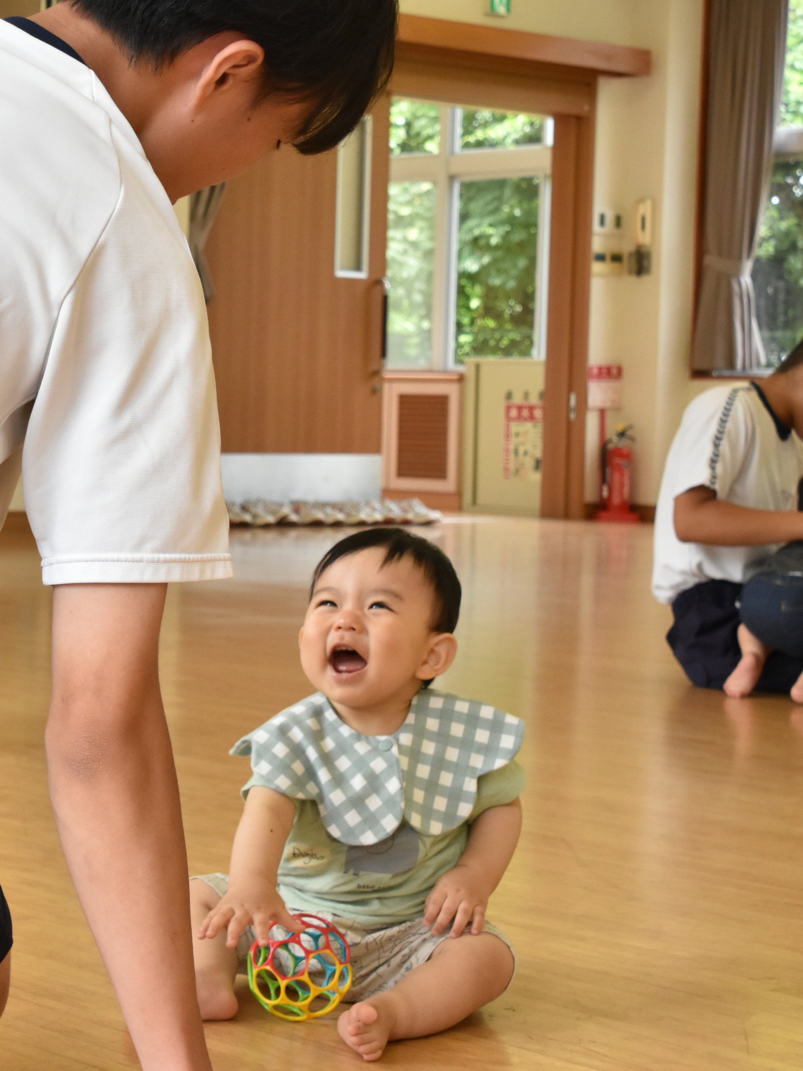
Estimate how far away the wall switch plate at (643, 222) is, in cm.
872.7
